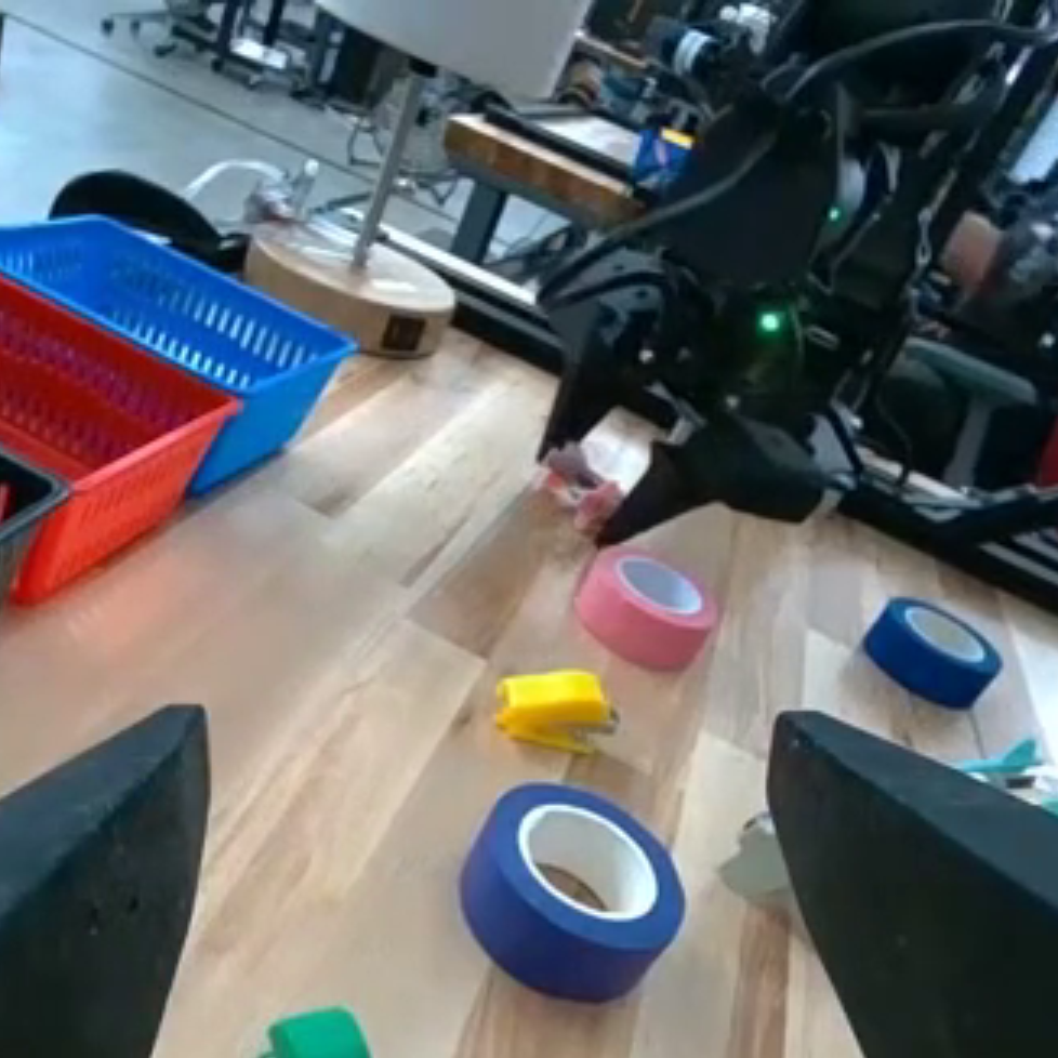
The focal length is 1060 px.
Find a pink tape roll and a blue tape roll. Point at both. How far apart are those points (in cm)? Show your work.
Pink tape roll: pixel (647, 611), depth ≈ 45.4 cm
Blue tape roll: pixel (569, 946), depth ≈ 28.5 cm
Offset in the image plane ≈ 10.7 cm
Depth offset = 45.4 - 28.5 = 16.9 cm
Distance = sqrt(offset in the image plane^2 + depth offset^2) = sqrt(10.7^2 + 16.9^2) = 20.0 cm
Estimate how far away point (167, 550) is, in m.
0.410
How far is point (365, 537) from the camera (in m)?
0.473
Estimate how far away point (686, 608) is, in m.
0.473
